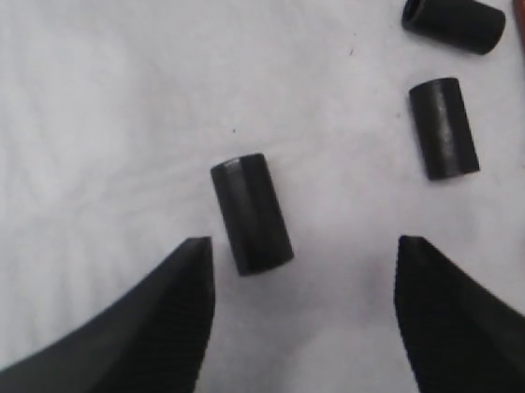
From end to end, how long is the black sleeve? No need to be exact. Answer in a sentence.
My estimate is 0.03 meters.
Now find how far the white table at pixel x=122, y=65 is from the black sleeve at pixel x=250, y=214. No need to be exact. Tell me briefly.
approx 0.06 meters
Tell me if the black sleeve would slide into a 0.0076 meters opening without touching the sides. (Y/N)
N
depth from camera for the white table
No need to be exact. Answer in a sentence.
It's roughly 0.14 meters from the lens.
